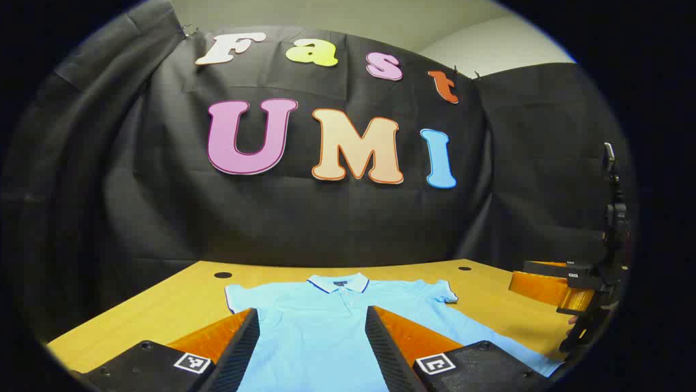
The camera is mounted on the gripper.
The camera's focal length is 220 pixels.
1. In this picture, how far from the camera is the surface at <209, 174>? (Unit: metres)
0.603
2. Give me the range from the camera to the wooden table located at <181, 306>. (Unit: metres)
0.260
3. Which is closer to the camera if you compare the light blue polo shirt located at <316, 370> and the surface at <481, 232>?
light blue polo shirt located at <316, 370>
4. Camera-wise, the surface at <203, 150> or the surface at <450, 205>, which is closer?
surface at <203, 150>
